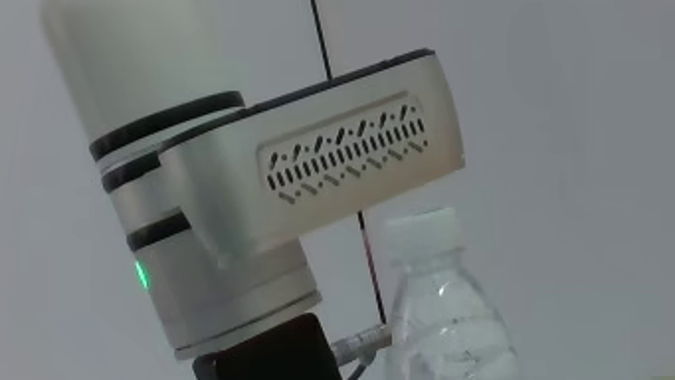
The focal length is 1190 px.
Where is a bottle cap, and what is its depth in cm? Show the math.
Pixel: (422, 234)
Edges: (389, 243), (460, 228)
Span in pixels = sqrt((460 - 389)^2 + (243 - 228)^2) = 73 px
Real span ≈ 3.1 cm
Distance = focal length * real span / span in pixels = 1190 * 3.1 / 73 = 50.5 cm
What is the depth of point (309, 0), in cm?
100.3
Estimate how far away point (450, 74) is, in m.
0.891
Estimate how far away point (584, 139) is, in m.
0.791
